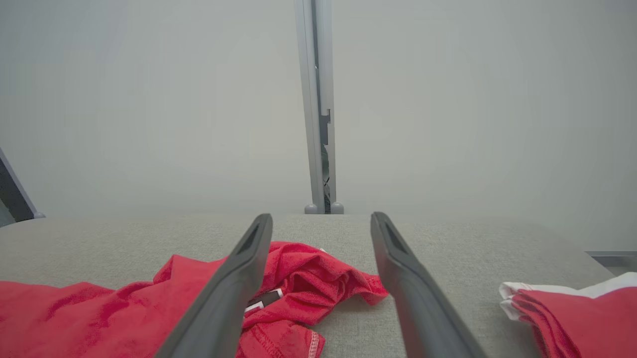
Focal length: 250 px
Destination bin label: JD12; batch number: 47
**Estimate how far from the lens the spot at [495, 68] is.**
21.0 in or so.

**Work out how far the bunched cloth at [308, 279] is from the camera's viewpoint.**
7.6 in, roughly.

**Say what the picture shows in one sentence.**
A gripper's two fingers hover over a grey surface where red fabric lies crumpled, with more red and white fabric off to the right.

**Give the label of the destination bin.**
The destination bin label is JD12.

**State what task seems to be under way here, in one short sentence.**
The gripper seems to be handling or folding red clothing on a table.

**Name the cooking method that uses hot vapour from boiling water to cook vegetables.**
Steaming

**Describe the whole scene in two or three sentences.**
Two dark gripper fingers reach over a light grey surface with a crumpled red garment on the left and in the middle. Another red and white piece of fabric lies at the right edge. Behind the surface are plain pale panels with a vertical metal post between them.

